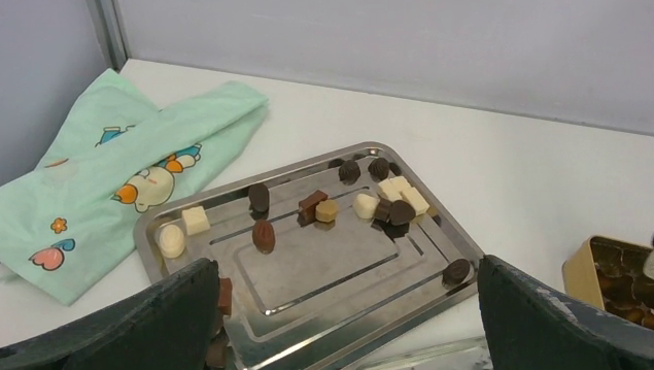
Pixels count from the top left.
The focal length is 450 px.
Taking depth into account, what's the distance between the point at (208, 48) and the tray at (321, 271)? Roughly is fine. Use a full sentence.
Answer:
The Euclidean distance from the point at (208, 48) to the tray at (321, 271) measures 42 centimeters.
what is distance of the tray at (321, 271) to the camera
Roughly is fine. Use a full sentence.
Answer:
The tray at (321, 271) is at a depth of 49 centimeters.
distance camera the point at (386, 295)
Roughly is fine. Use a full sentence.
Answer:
The point at (386, 295) appears at a camera distance of 48 centimeters.
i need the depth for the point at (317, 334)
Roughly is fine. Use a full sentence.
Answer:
In this image, the depth of the point at (317, 334) is roughly 44 centimeters.
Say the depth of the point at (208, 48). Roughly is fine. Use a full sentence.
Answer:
The distance between the lens and the point at (208, 48) is 71 centimeters.
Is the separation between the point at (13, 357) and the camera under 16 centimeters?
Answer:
Yes
